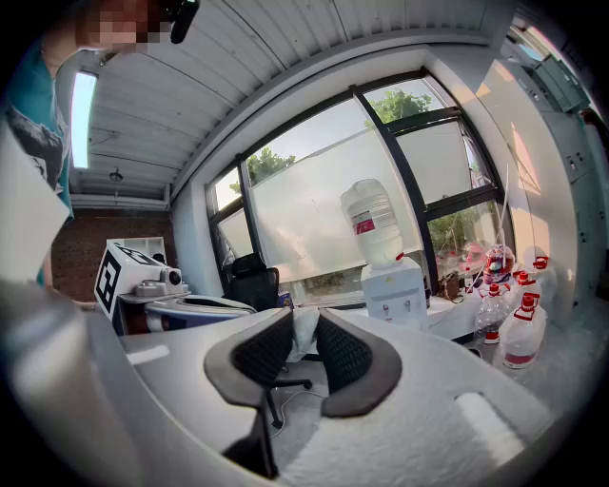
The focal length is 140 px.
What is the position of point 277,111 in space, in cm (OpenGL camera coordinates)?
(-30.1, 140.4, -125.1)

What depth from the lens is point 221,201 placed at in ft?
7.012

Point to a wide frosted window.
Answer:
[304,210]

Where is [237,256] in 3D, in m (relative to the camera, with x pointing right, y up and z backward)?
(-1.034, -0.252, -2.079)

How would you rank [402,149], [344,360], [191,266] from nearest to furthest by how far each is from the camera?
[344,360] → [402,149] → [191,266]

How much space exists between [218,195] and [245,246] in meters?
1.073

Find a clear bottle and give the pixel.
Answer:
[373,222]

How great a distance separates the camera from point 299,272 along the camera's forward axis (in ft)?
5.119

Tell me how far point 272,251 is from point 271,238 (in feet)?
0.525

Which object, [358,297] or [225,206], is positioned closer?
[358,297]

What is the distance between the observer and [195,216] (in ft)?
6.341

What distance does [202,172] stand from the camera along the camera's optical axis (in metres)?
1.850

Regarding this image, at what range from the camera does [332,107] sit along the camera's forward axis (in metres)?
1.236

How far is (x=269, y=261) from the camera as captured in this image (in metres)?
1.724

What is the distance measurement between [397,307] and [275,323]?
0.760 m

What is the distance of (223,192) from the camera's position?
82.75 inches

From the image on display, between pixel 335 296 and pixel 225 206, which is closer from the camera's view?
pixel 335 296

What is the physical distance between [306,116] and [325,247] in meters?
1.492

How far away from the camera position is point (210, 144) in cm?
148.5
